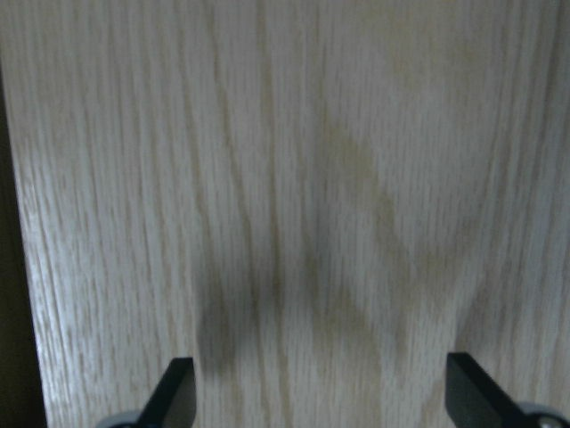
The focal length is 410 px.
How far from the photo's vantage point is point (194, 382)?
143mm

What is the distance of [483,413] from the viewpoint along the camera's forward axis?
0.381ft

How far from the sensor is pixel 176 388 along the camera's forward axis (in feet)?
0.409

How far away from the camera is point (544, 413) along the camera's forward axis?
4.18 inches

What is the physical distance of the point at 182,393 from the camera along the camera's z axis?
0.421 feet

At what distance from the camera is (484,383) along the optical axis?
122mm
